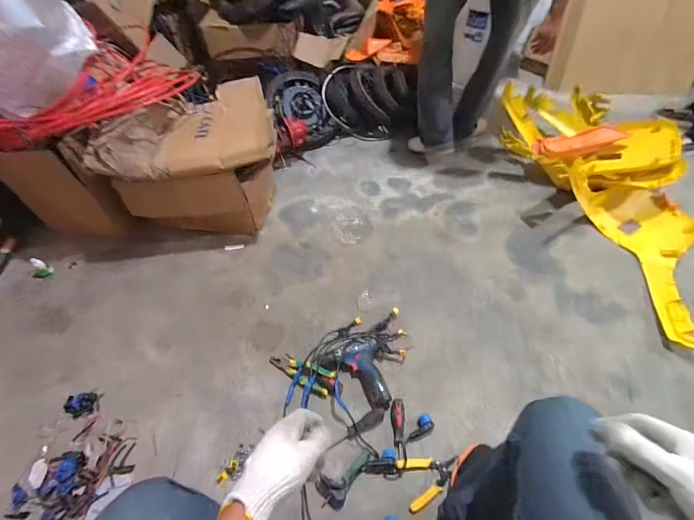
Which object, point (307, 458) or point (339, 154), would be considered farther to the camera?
point (339, 154)

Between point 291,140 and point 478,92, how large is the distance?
83.1cm

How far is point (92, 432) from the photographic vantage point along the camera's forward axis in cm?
89.6

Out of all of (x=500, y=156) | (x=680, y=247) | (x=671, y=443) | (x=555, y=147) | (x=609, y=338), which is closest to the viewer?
(x=671, y=443)

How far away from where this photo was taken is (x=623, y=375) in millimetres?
945

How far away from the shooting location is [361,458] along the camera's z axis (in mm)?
830

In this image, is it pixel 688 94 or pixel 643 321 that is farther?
pixel 688 94

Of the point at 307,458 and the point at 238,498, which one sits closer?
the point at 238,498

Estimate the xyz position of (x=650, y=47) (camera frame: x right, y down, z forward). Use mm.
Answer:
(1520, -1063, 1662)

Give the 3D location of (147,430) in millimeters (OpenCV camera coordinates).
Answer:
(-542, 465, 903)

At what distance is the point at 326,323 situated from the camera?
1.079 m

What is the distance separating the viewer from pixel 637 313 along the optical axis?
1.056 metres

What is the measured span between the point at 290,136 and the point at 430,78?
0.626 metres

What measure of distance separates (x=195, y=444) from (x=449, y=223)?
1.123 m

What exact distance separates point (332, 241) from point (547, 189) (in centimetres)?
92.6

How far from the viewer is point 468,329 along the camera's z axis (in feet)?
3.430

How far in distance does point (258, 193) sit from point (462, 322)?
0.893m

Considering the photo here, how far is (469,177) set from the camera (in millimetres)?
1488

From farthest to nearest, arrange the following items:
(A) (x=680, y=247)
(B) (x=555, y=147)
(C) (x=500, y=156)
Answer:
(C) (x=500, y=156), (B) (x=555, y=147), (A) (x=680, y=247)

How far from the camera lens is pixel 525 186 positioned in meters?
1.401

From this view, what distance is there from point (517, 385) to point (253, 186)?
1.114 m

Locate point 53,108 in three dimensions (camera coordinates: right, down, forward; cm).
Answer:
(-93.4, -48.4, 105.8)

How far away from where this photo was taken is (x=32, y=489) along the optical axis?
0.822 m
